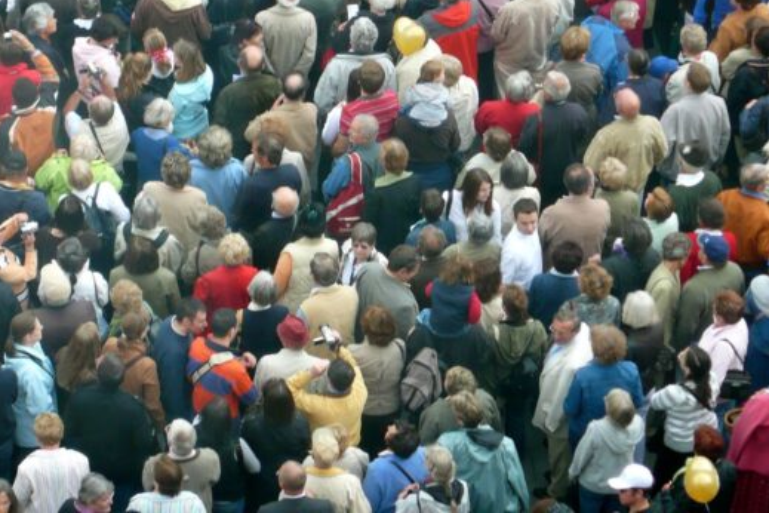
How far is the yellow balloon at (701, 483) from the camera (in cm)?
1569.5
